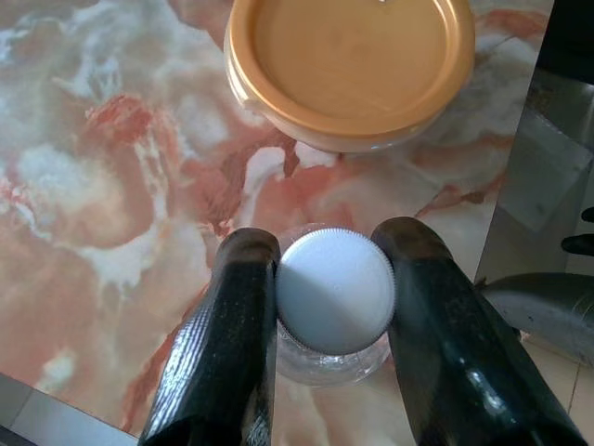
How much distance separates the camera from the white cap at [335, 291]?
about 8.1 cm
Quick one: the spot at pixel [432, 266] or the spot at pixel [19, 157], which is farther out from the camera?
the spot at pixel [19, 157]
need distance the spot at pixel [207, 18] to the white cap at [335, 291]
about 25.8 cm
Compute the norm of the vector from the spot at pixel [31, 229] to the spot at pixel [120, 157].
about 6.9 cm
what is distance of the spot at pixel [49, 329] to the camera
about 21.4 cm
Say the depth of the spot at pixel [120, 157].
about 24.1 cm
